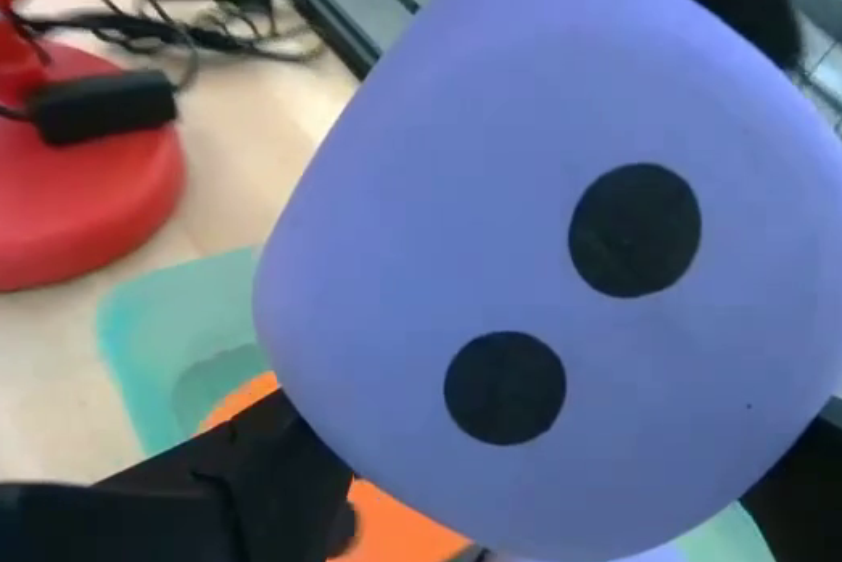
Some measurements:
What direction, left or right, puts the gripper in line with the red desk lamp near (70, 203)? left
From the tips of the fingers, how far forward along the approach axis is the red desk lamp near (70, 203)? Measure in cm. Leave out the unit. 13.9
